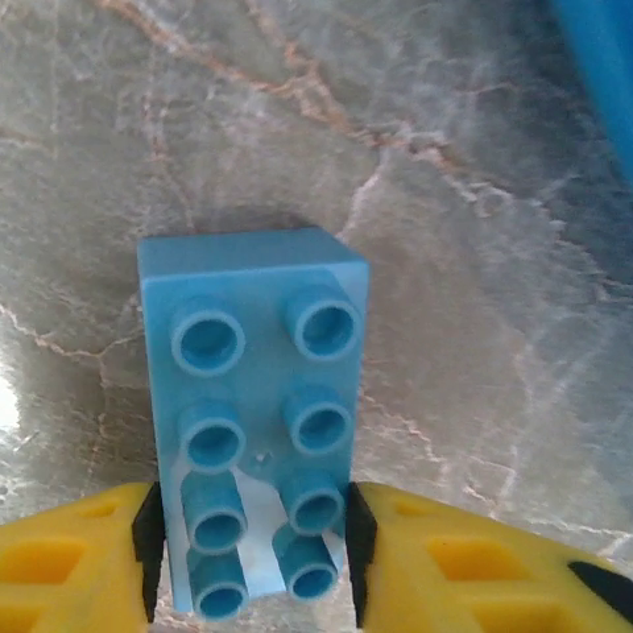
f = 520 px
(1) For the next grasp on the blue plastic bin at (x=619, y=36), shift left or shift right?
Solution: Right for the blue plastic bin at (x=619, y=36).
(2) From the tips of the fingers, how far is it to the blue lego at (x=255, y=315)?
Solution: The gap is 4.1 cm.
